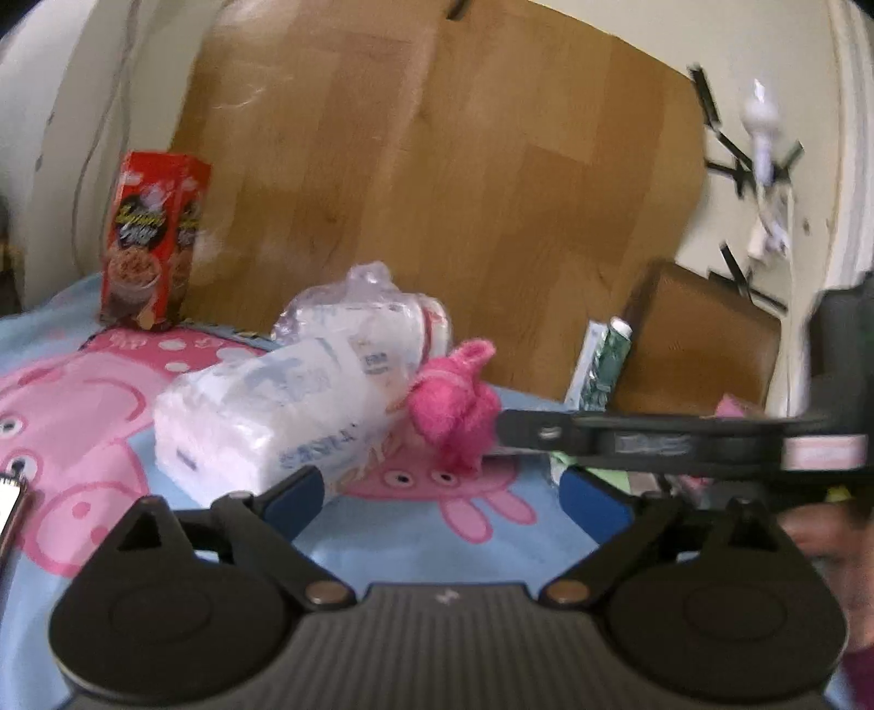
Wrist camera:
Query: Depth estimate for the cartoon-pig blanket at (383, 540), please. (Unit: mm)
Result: 192mm
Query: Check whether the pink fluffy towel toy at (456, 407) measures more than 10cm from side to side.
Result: no
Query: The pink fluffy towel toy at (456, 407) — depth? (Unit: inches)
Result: 9.3in
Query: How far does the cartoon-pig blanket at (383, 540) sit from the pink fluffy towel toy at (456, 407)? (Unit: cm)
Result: 8.6cm
